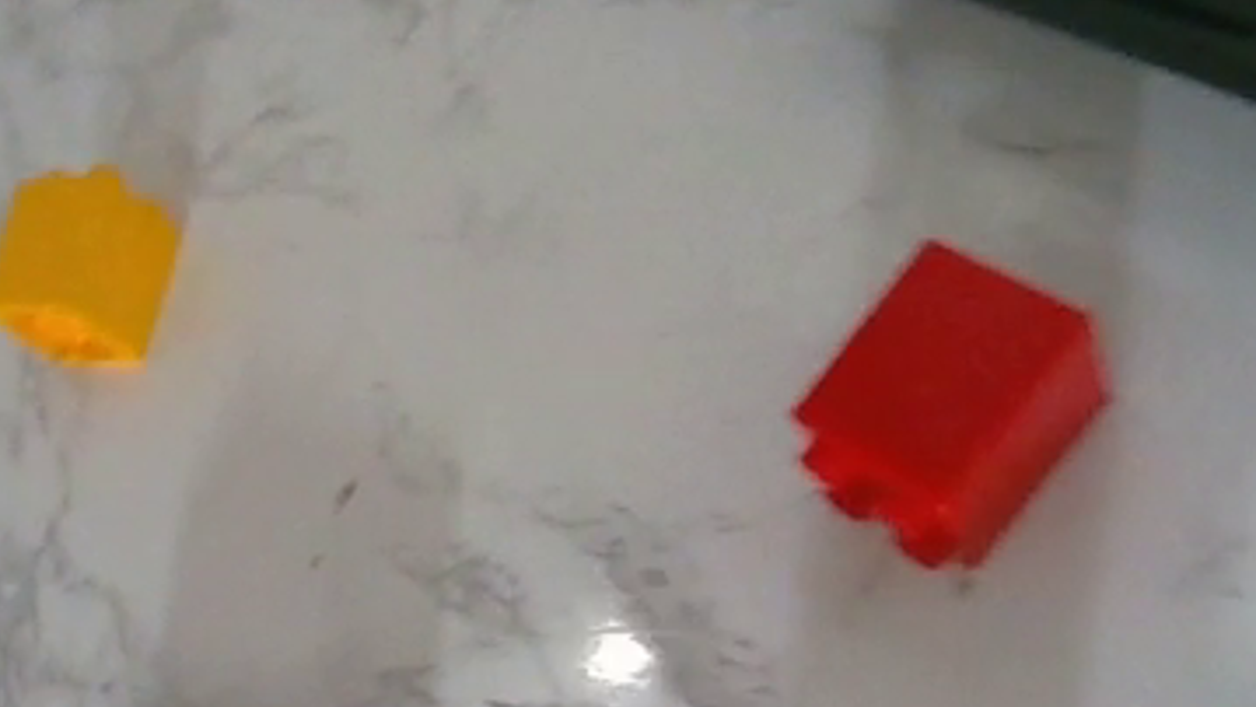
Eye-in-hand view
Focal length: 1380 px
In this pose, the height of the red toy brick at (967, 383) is 3.2 cm.
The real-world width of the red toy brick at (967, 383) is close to 4.0 cm.
